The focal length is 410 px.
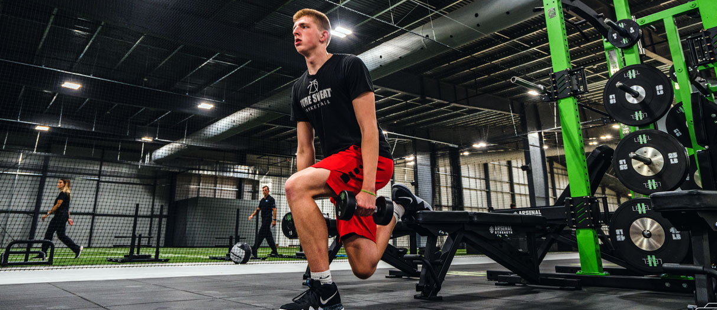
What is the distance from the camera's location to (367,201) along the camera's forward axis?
144cm

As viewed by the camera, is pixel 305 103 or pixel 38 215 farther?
pixel 38 215

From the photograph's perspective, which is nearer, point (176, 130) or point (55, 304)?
point (55, 304)

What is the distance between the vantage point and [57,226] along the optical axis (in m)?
5.67

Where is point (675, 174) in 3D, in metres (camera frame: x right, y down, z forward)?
(1.88, 0.11, 2.50)

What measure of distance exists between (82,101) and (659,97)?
12680mm

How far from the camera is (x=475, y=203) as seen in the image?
18630mm

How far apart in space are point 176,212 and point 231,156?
123 inches

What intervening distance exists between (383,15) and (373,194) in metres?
6.48

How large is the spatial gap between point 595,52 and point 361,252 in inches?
355

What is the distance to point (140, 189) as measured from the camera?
16.0m

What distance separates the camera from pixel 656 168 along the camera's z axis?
2.58m

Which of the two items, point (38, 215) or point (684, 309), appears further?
point (38, 215)

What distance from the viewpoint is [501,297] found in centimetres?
229

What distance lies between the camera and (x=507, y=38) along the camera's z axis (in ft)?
26.7

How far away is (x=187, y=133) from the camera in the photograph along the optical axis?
13231mm

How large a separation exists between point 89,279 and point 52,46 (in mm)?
6941

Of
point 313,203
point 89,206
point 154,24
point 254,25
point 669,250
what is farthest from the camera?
point 89,206

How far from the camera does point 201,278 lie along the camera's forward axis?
3.54m

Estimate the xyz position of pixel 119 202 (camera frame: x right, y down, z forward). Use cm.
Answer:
(-897, 178, 1529)

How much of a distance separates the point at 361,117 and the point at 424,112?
10.8m

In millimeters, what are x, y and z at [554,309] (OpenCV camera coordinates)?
(869, 686, 1865)

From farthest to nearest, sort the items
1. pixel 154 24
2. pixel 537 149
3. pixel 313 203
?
pixel 537 149, pixel 154 24, pixel 313 203
